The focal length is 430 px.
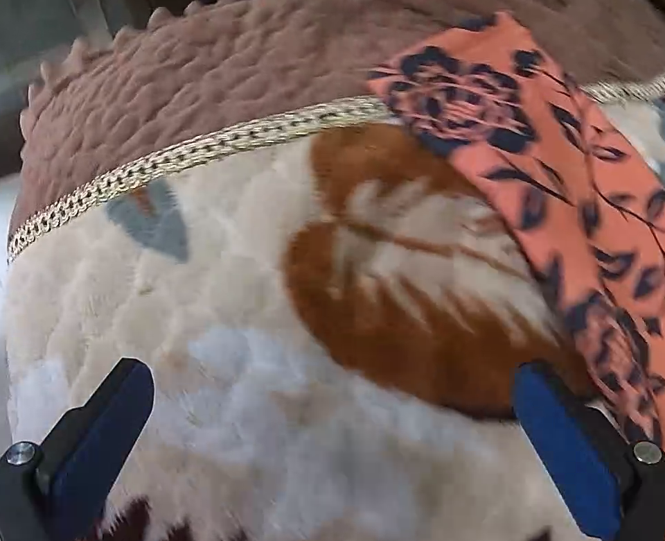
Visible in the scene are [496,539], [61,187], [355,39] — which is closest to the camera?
[496,539]

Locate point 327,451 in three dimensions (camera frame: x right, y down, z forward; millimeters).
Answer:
(-1, 56, 123)

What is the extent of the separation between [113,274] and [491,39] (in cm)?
21.3

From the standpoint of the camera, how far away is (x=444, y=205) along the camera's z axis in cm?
15.6

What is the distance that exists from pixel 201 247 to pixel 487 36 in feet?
0.586

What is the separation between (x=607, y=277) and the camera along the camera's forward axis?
0.152 m

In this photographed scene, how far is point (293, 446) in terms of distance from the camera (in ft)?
0.403

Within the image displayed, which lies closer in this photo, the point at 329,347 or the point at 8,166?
the point at 329,347

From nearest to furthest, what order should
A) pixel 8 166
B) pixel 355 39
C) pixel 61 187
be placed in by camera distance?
pixel 61 187 < pixel 355 39 < pixel 8 166

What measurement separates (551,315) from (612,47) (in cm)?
23.0

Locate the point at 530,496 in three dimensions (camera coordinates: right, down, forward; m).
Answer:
(0.066, 0.077, 0.117)

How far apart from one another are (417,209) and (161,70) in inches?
5.70

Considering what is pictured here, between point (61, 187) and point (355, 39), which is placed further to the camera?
point (355, 39)

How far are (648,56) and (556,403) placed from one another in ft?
1.038

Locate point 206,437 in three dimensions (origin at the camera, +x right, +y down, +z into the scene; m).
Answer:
(-0.040, 0.053, 0.123)

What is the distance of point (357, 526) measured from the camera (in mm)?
114

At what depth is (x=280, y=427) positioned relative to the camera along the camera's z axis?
4.92 inches

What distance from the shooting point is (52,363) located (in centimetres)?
13.5

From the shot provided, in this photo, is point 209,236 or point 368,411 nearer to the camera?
point 368,411

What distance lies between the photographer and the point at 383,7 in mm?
201

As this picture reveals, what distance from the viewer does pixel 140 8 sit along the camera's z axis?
0.511 m

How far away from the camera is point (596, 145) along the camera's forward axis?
0.177 m

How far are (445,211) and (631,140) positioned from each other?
145mm
